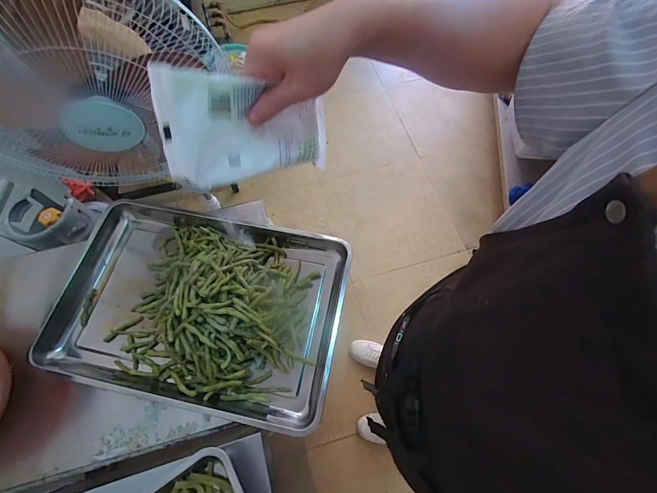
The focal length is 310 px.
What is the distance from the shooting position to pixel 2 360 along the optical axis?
0.570 m

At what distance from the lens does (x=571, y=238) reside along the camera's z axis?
208 mm

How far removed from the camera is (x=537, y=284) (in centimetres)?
22.6

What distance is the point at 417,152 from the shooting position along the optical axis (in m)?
1.640

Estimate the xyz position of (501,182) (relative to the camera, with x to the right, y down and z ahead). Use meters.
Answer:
(0.858, -0.316, 1.551)

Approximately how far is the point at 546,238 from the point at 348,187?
1366mm

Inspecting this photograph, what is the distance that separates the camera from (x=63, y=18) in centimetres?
39.6

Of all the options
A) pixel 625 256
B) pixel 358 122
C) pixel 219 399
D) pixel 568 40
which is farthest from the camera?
pixel 358 122

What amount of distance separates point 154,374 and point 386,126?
4.964ft

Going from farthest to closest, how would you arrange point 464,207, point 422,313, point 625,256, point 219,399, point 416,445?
point 464,207 → point 219,399 → point 422,313 → point 416,445 → point 625,256

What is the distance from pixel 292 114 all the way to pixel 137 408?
1.940ft

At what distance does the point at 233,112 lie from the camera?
0.950 feet

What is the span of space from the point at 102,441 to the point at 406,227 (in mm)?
1297

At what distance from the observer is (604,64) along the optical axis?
216 mm

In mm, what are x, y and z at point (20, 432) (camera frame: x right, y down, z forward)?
(-542, 326, 549)

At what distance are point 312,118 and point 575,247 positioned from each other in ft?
0.844

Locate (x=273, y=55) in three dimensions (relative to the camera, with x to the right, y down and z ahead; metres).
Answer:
(-0.046, -0.159, 0.260)

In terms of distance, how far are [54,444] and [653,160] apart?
2.770ft

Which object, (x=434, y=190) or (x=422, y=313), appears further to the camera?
(x=434, y=190)

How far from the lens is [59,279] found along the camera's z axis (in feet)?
2.154

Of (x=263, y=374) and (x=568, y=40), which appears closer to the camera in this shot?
(x=568, y=40)

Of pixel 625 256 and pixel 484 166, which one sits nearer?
pixel 625 256

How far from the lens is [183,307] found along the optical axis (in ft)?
1.868
